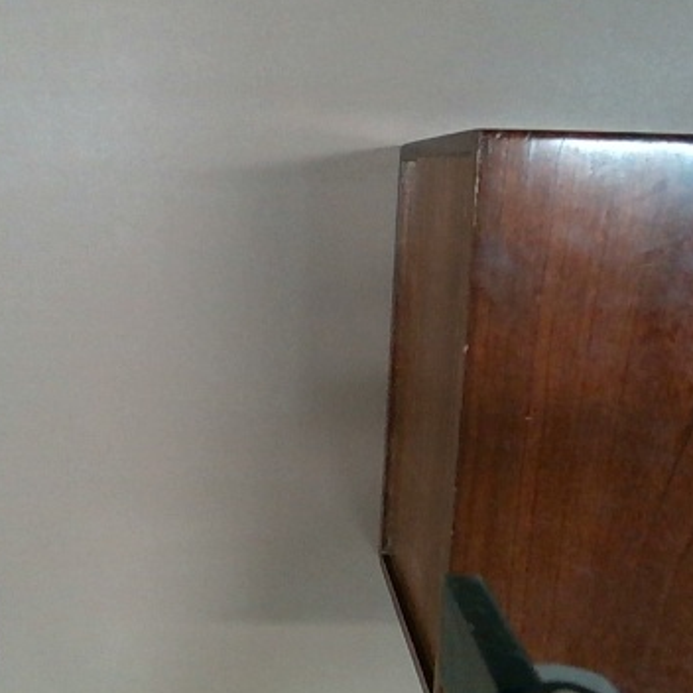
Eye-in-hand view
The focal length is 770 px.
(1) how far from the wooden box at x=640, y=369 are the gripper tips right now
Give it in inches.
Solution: 13.0 inches
